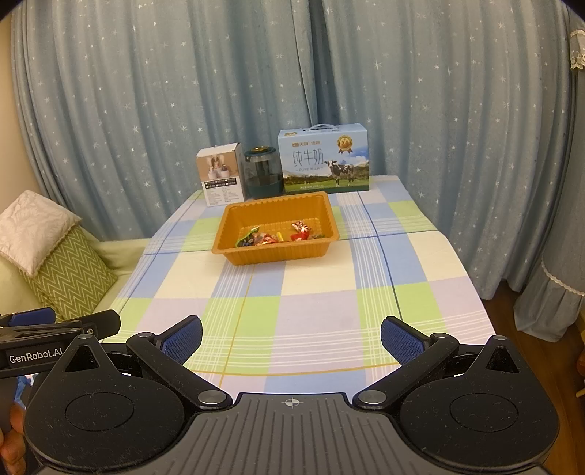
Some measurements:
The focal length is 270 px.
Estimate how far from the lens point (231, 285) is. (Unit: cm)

57.1 centimetres

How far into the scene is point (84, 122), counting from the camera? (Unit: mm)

910 millimetres

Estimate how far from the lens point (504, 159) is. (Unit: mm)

888 millimetres

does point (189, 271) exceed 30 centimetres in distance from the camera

yes

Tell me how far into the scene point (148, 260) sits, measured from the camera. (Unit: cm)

68.5 centimetres

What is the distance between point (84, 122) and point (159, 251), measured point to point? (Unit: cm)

90.0 centimetres

